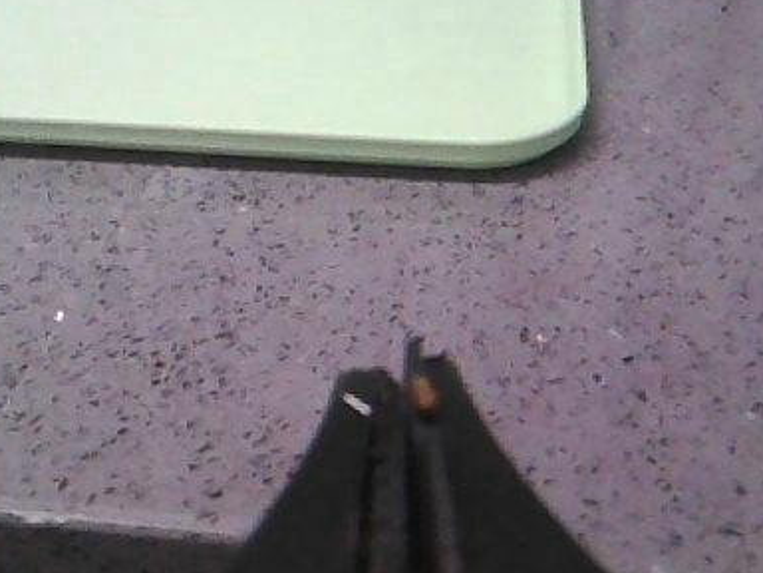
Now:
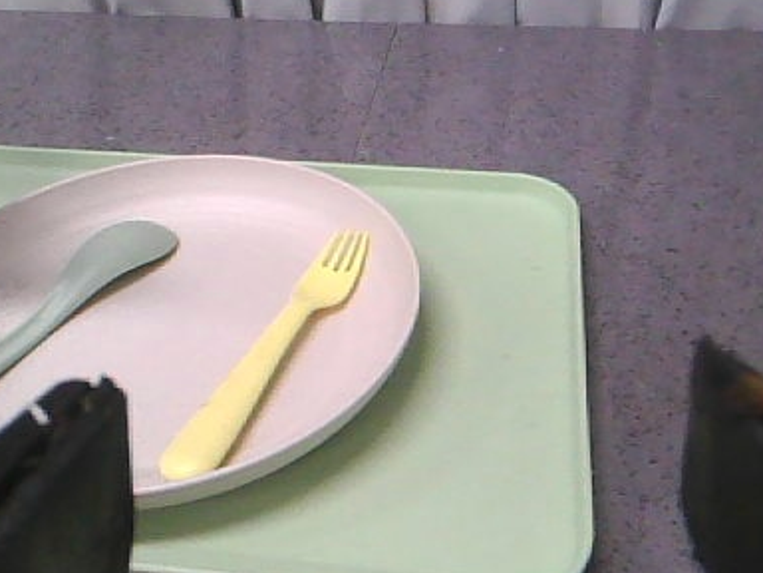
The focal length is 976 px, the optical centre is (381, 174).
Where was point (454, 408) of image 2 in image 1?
[437, 40]
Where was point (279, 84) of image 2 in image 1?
out of view
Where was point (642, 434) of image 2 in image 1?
[643, 56]
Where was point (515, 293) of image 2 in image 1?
out of view
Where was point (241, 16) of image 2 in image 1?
out of view
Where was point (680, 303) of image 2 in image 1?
out of view
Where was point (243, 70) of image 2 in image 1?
out of view
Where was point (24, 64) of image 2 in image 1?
out of view
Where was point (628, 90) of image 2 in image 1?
out of view
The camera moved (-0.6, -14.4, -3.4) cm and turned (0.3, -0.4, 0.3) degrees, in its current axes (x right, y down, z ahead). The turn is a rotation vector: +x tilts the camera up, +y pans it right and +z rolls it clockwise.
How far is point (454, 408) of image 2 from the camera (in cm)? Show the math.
In image 1: (437, 40)
Lens distortion: small
With the camera's turn undone = (437, 40) rotated by (-0.3, 0.4, -0.3) degrees = (443, 45)
Shift in y = 45 - 408 = -363 px
Pixels from centre = 45 - 174 = -129 px
Depth = (focal length * move down - pixels from centre * move ahead) / shift = (976 * (-14.4) - (-129) * (-3.4)) / (-363) = (-14054.4 - 438.6) / (-363) = -14493 / (-363) = 39.9 cm
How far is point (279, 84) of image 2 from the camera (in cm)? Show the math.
In image 1: out of view, so can't triangulate
Estimated depth ~ 67.5 cm
